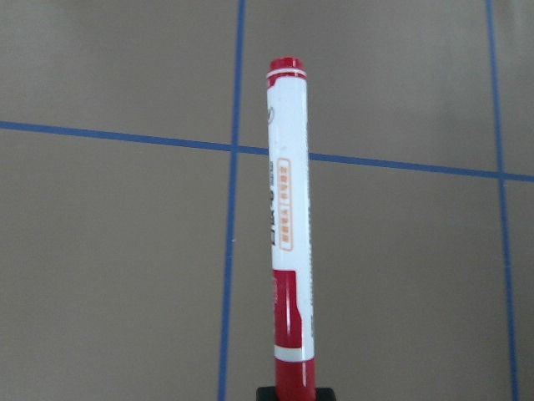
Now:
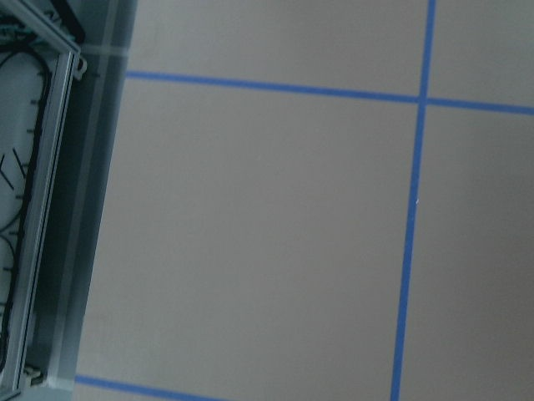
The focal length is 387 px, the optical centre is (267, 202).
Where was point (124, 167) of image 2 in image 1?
out of view
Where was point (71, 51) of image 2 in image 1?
out of view
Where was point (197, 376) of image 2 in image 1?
out of view
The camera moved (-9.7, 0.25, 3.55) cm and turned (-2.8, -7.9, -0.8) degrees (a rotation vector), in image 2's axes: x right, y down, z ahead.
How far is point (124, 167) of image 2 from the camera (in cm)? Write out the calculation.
Same point in image 1: out of view, so can't triangulate
Depth: about 52.5 cm
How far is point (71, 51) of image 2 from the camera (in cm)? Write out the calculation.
Same point in image 1: out of view, so can't triangulate
Depth: about 98.3 cm
